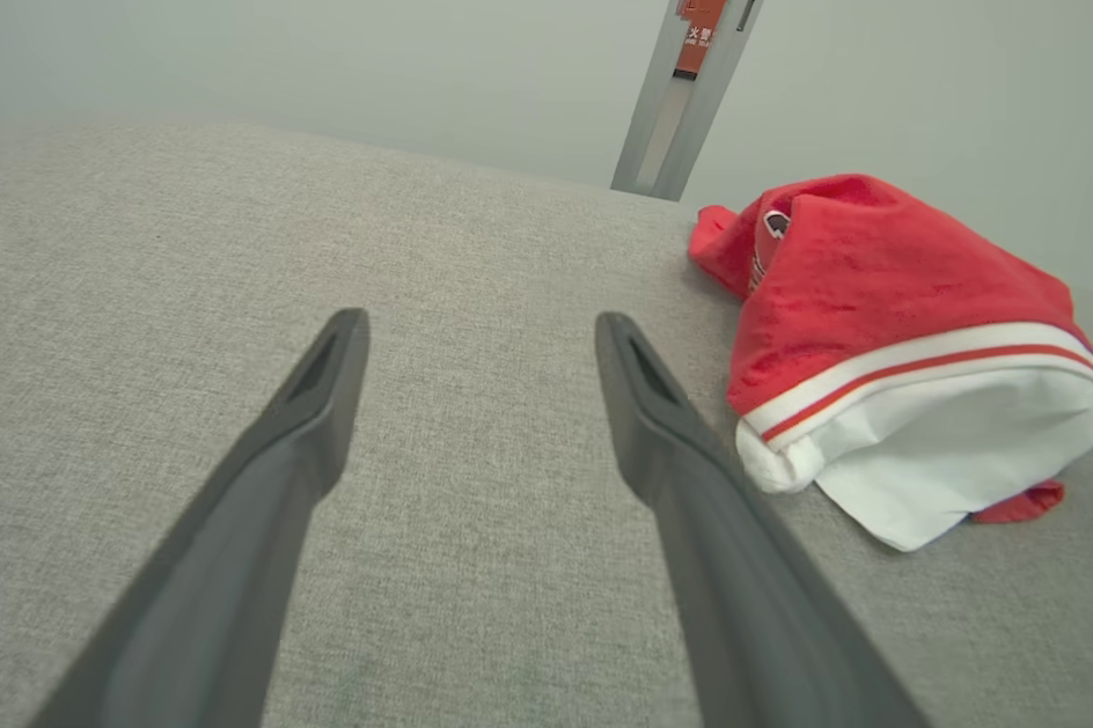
Q1. Test: the red garment located at (x=895, y=328) width greater than 7 cm?
[1] No
[2] Yes
A1. 2

